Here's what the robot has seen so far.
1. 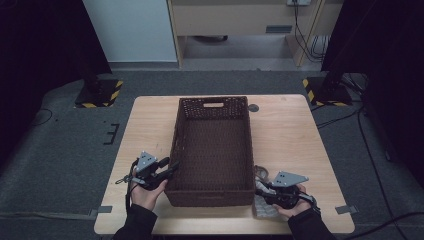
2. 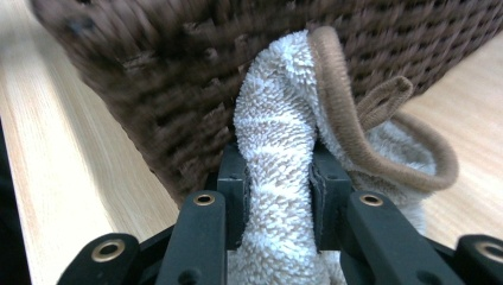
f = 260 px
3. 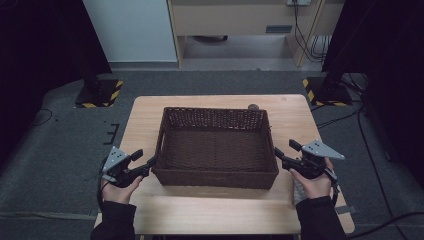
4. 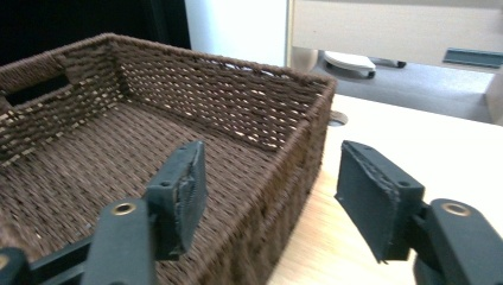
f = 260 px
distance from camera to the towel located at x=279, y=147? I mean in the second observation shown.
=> 83 mm
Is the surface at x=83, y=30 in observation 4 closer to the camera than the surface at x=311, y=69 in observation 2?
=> no
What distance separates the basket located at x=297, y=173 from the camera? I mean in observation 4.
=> 223 mm
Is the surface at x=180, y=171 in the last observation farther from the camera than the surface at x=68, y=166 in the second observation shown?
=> no
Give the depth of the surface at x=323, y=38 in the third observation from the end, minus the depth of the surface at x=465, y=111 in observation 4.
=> -1404 mm
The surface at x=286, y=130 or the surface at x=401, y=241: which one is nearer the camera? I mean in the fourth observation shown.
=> the surface at x=401, y=241
